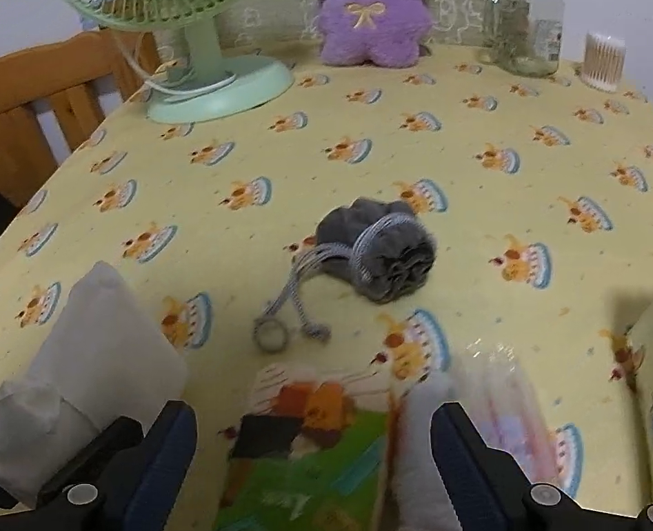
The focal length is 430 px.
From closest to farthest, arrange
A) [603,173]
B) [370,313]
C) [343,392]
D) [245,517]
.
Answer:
[245,517] → [343,392] → [370,313] → [603,173]

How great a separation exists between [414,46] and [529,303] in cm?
37.6

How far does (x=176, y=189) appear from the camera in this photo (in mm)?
308

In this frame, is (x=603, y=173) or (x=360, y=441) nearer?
(x=360, y=441)

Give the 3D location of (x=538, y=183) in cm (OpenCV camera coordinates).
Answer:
(15.2, -6.2, 27.6)

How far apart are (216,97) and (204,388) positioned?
325mm

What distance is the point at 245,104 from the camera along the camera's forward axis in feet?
1.34

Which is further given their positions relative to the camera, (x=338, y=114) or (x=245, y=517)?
(x=338, y=114)

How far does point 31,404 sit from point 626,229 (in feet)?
1.06

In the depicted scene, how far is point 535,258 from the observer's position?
22.2 centimetres

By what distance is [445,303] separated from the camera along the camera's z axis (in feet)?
0.68

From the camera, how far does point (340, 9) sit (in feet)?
1.43

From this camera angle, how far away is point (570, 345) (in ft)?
0.59

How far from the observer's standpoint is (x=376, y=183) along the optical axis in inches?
11.23

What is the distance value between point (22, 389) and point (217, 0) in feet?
1.17

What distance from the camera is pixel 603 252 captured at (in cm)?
22.1

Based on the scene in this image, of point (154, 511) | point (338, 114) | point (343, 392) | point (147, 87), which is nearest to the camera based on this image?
point (154, 511)

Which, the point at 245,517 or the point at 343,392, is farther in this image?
the point at 343,392

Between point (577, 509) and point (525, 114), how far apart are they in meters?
0.38

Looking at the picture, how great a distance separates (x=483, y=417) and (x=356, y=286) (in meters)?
0.10

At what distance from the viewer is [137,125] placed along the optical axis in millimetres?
424

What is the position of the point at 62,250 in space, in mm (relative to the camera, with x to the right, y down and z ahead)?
(-195, -15, 271)

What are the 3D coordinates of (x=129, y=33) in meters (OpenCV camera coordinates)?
(-0.290, -0.356, 0.521)
